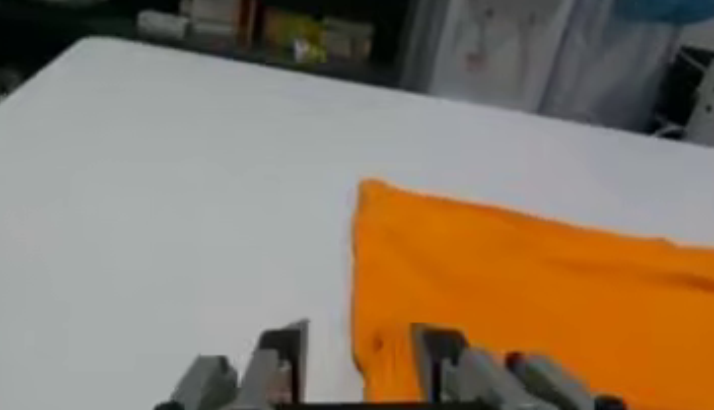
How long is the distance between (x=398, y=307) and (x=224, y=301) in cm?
9.8

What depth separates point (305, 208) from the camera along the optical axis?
1.519ft

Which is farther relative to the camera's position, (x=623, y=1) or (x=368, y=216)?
(x=623, y=1)

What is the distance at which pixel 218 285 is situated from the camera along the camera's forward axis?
371mm

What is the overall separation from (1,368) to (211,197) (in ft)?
0.610

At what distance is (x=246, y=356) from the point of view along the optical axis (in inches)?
12.93

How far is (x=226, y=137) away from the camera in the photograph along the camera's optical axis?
1.756 ft

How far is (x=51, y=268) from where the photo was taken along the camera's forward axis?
1.163 feet

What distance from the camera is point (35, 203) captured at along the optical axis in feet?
1.325

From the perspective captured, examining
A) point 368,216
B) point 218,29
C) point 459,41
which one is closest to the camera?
point 368,216

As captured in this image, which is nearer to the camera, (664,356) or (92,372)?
(92,372)

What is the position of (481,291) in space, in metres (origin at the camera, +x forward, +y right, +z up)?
(0.414, 0.076, -0.053)

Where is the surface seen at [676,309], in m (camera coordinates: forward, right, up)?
(0.439, 0.206, -0.067)

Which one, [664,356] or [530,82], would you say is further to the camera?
[530,82]

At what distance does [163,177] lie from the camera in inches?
18.16

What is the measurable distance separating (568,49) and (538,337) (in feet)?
5.990

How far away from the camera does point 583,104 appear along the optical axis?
2.123 m

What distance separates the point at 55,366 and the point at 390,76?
1.601 meters

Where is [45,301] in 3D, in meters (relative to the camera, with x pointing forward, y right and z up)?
(0.332, -0.157, -0.048)

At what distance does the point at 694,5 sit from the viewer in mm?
1567

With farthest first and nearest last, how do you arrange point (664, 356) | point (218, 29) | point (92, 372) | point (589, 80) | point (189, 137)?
1. point (589, 80)
2. point (218, 29)
3. point (189, 137)
4. point (664, 356)
5. point (92, 372)

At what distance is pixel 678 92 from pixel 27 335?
201.0cm

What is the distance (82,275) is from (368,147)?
0.281 m
